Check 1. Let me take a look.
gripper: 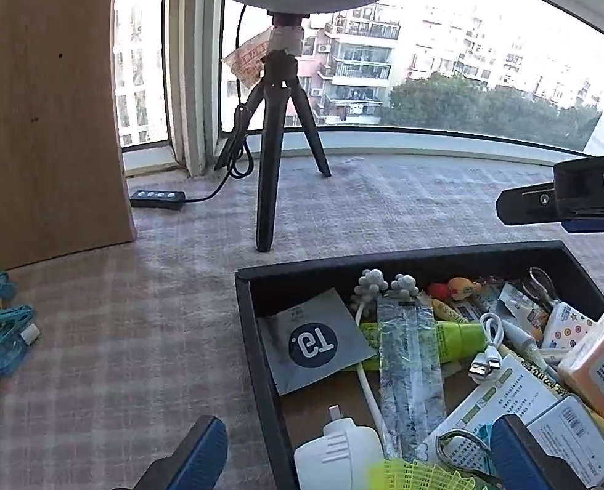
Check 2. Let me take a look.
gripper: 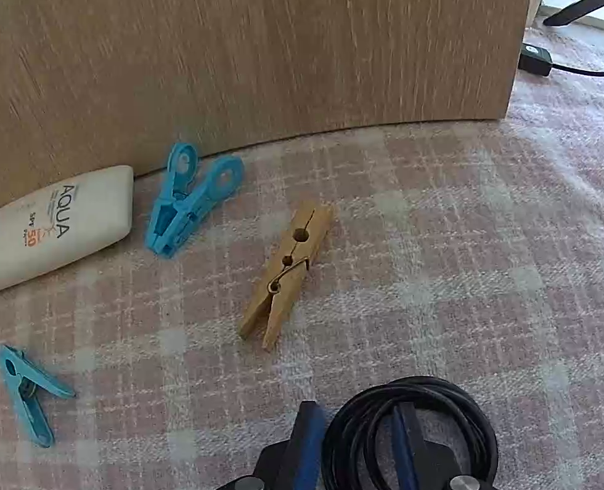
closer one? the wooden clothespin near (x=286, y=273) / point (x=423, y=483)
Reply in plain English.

That's point (x=423, y=483).

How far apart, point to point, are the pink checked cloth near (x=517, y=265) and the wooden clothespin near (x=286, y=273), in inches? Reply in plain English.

About 3.6 inches, straight-line.

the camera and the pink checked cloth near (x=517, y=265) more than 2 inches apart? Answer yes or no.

Yes

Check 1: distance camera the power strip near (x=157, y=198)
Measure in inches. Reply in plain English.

About 16.3 inches.

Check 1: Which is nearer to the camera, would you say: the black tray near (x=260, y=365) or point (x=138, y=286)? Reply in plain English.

That would be the black tray near (x=260, y=365).

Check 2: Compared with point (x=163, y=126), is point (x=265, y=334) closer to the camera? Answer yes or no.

Yes

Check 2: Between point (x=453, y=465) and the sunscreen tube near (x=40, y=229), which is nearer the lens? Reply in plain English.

It looks like point (x=453, y=465) is nearer.

